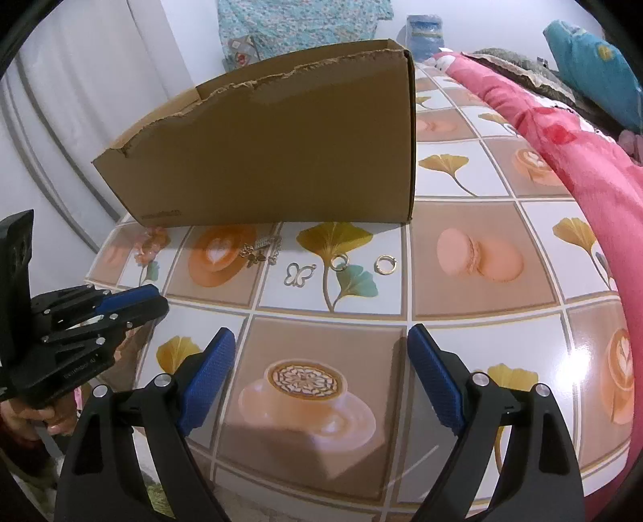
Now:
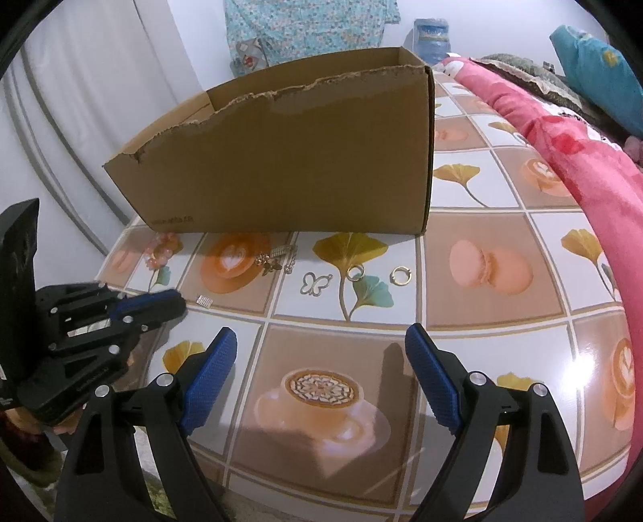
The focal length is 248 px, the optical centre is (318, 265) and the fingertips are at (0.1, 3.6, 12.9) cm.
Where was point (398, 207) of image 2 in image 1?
[382, 196]
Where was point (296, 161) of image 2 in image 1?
[278, 150]
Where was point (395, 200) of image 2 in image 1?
[379, 187]
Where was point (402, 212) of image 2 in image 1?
[386, 201]
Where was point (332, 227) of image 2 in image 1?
[317, 217]
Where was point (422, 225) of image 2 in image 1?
[408, 213]
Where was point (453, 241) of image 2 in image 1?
[440, 230]
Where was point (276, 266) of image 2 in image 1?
[260, 257]
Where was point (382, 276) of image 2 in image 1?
[366, 265]
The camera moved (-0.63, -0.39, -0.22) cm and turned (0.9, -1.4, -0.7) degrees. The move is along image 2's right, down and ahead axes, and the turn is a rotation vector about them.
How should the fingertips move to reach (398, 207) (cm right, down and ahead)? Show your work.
Same point in image 1: (382, 196)
Lens distortion: small
With the camera's turn undone = (382, 196) rotated by (-0.9, 1.4, 0.7) degrees = (389, 201)
Shift in x = 389 − 398 = -9 px, too small to triangulate
Depth ≈ 14.8 cm
Right of the camera ≈ 5.0 cm
Down from the camera ≈ -3.7 cm
From the fingertips = (right, down, depth) − fingertips = (5.0, -3.7, 14.8) − (0.1, 3.6, 12.9) = (4.9, -7.3, 1.9) cm
Between the fingers? no
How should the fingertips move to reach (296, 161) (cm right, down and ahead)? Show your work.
Same point in image 1: (278, 150)
Lens distortion: too large to triangulate
Depth ≈ 13.6 cm
Right of the camera ≈ -1.3 cm
Down from the camera ≈ -6.1 cm
From the fingertips = (right, down, depth) − fingertips = (-1.3, -6.1, 13.6) − (0.1, 3.6, 12.9) = (-1.4, -9.7, 0.7) cm
Between the fingers? no
